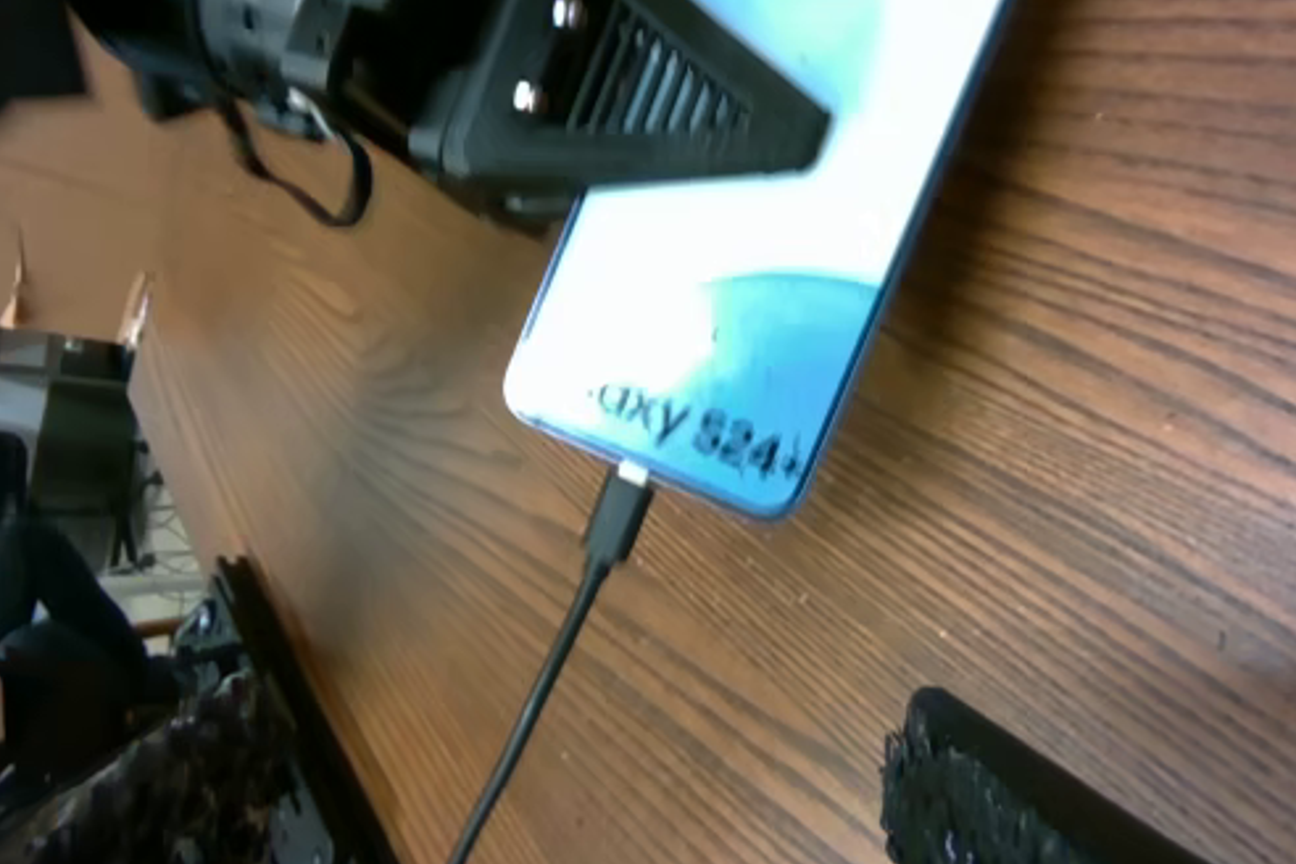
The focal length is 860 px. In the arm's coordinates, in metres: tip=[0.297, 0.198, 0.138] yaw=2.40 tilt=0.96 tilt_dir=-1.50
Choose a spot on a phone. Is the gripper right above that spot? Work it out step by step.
Phone: at (720, 277)
Spot straight below the gripper: (1067, 642)
Error right in the picture ≈ -0.045 m
Error up in the picture ≈ 0.081 m
Picture right, in the arm's axes = (cos(yaw), sin(yaw)) = (cos(2.40), sin(2.40)) = (-0.737, 0.675)
Picture up, in the arm's axes = (-sin(yaw), cos(yaw)) = (-0.675, -0.737)
Move = error right × picture right + error up × picture up = -0.045 × (-0.737, 0.675) + 0.081 × (-0.675, -0.737) = (-0.022, -0.090) m
Target = tip + move = (0.297, 0.198) + (-0.022, -0.090) = (0.275, 0.108) m
Length of the move = √((-0.022)² + (-0.090)²) = 0.093 m
Lined up (within 0.02 m)? 0.093 ≥ 0.02, so no
